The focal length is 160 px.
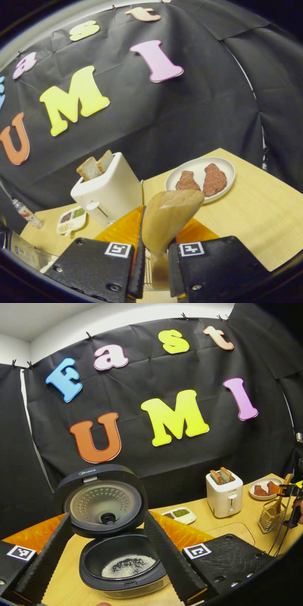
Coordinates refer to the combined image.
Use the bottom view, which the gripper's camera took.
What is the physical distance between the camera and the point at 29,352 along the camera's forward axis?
39.96 inches

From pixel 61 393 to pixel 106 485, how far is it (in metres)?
0.878

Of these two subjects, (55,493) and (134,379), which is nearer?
(55,493)

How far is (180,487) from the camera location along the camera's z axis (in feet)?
2.736

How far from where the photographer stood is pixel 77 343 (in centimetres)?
75.6

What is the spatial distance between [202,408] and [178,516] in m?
0.627

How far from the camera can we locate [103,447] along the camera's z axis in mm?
865

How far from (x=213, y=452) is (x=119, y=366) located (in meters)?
0.800

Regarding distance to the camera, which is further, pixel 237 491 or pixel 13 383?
pixel 13 383

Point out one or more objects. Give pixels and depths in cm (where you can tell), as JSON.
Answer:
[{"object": "rice cooker", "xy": [119, 542], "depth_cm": 35.5}, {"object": "wire chopstick holder", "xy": [270, 516]}]

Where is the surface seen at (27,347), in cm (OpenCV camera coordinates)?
(-139.7, -154.4, 97.6)

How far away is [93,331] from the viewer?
807 mm

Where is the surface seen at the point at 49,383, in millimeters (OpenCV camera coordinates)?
(-676, -572, 784)

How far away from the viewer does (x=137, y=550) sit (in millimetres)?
368

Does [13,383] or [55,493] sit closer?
[55,493]

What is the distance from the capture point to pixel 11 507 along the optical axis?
54.3 centimetres

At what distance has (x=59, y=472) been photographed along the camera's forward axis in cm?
86.5

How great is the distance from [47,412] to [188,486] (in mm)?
1020
